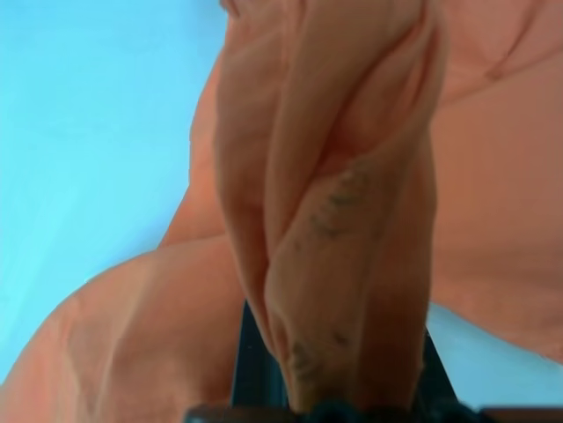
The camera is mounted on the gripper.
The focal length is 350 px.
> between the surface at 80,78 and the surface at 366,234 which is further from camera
The surface at 80,78
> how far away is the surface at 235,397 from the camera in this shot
6.7 cm
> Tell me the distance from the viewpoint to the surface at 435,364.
7.1 cm
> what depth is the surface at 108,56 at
22.0 cm
